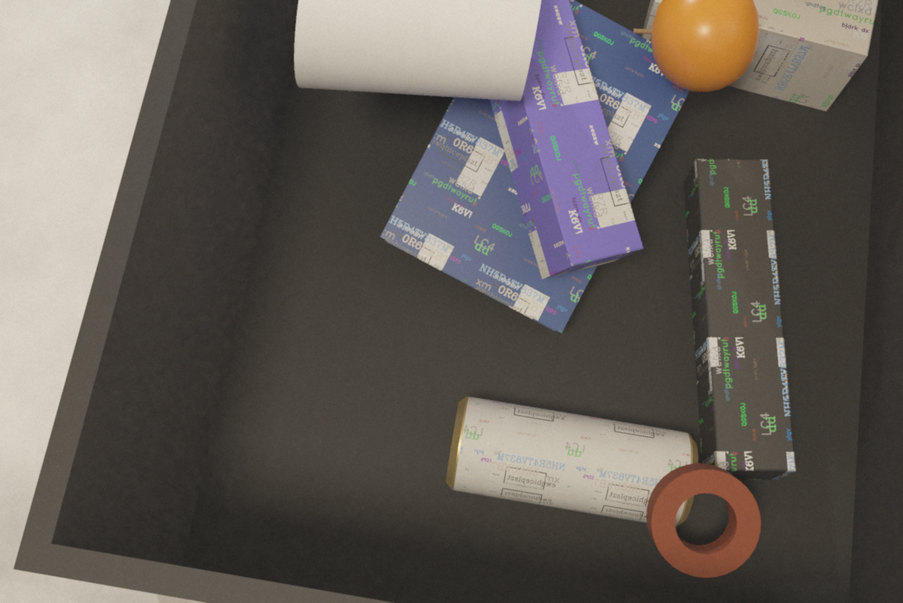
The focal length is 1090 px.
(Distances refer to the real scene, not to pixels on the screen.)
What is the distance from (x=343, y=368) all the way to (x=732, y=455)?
0.757 feet

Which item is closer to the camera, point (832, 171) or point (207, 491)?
point (207, 491)

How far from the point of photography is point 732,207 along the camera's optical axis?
2.133 feet

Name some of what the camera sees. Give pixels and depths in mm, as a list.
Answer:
- box (738, 320): 630 mm
- can (563, 459): 588 mm

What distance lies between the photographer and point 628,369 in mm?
658

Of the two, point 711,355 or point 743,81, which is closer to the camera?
point 711,355

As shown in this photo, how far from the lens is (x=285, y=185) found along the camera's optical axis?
0.689 metres

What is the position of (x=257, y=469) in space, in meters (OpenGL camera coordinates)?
(-0.113, -0.098, -0.637)

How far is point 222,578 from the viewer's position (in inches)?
16.08

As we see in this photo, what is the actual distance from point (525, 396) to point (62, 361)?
28.0 centimetres

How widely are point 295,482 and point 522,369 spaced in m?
0.150

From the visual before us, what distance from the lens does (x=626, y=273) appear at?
67.6 cm

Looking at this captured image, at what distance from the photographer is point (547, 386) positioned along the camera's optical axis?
2.145ft

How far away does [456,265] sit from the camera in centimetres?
62.3

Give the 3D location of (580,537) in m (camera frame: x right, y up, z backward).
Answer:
(0.075, -0.136, -0.628)

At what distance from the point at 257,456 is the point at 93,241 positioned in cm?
17.3

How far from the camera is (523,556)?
624 millimetres
